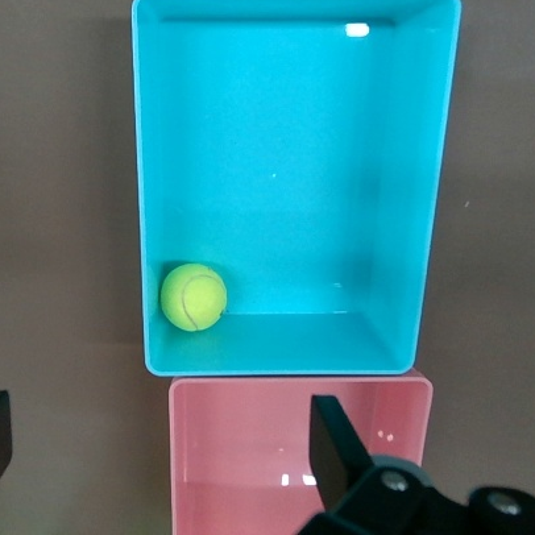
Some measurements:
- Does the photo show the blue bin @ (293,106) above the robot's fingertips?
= Yes
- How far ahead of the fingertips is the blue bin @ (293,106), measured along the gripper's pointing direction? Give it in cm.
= 34
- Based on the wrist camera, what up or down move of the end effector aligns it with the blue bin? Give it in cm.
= up 13
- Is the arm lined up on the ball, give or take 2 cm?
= No
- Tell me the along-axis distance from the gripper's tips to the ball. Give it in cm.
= 31
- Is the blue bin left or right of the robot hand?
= right
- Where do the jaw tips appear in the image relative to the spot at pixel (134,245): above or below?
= Below
